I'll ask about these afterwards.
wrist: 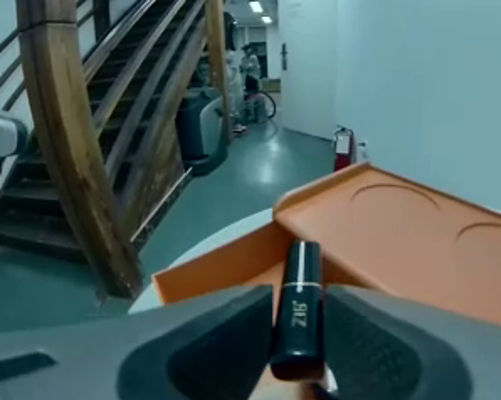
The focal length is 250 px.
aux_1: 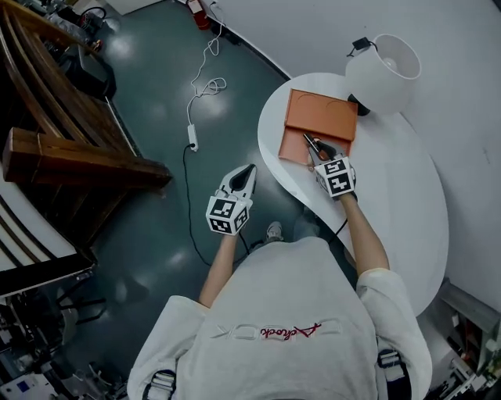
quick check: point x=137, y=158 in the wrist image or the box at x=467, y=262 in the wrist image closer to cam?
box at x=467, y=262 in the wrist image
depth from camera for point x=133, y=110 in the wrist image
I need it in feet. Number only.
4.2
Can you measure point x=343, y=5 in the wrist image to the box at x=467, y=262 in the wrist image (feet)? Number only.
7.7
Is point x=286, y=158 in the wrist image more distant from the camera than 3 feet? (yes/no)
Yes.
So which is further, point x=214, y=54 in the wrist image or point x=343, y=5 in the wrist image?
point x=214, y=54 in the wrist image
